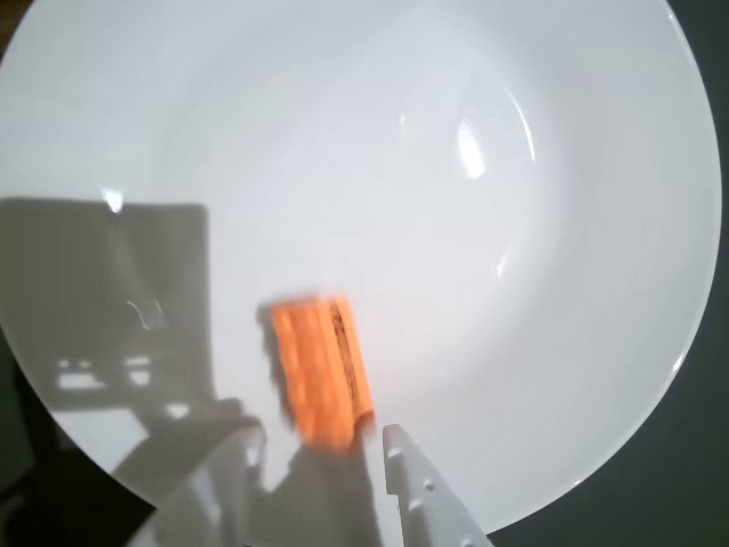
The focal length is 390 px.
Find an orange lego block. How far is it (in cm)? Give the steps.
Location: (321, 366)
Edges: (285, 381), (363, 365)
Size in the image = sqrt((363 - 285)^2 + (381 - 365)^2) = 80 px
Physical size: about 2.2 cm
Depth = focal length * physical size / size in the image = 390 * 2.2 / 80 = 10.7 cm
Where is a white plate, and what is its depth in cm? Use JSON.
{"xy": [513, 227], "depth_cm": 12.0}
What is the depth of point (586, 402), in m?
0.10
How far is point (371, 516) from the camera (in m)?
0.10
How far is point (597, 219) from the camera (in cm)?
11.1
